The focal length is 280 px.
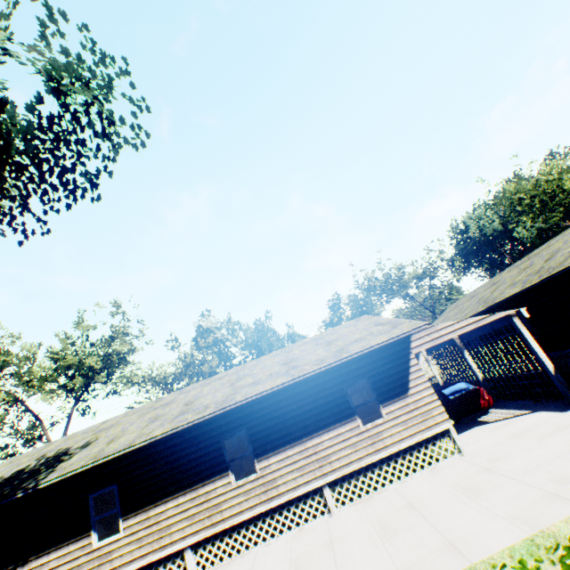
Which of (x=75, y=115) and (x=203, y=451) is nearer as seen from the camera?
(x=75, y=115)

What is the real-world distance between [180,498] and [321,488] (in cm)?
496

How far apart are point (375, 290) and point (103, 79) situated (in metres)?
51.0

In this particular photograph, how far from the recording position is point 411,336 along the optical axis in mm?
11625

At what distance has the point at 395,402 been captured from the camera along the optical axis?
10758mm

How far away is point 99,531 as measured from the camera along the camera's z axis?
1811 centimetres

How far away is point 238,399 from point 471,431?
9.96 metres

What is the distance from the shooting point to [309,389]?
11109 mm

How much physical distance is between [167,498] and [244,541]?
3.01 meters

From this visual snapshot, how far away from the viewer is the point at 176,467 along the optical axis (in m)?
10.4

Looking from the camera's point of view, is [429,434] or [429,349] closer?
[429,434]

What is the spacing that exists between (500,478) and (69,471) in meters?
13.0

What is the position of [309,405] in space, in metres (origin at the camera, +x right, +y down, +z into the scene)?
(0.94, 4.61, 10.90)

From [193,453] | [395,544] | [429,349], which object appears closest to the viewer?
[395,544]

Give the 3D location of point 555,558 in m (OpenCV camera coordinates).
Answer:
(4.41, 4.47, 4.65)

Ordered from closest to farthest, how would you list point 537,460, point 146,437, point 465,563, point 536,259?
point 465,563, point 537,460, point 146,437, point 536,259

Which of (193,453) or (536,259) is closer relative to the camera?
(193,453)

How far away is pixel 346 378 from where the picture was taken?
36.7 feet

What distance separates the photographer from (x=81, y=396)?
27266 mm

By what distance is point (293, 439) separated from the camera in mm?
10508

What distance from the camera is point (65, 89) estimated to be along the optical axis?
7832 mm

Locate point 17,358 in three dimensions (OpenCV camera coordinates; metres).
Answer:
(-21.36, 5.87, 22.75)

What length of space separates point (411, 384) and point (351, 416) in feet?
8.69
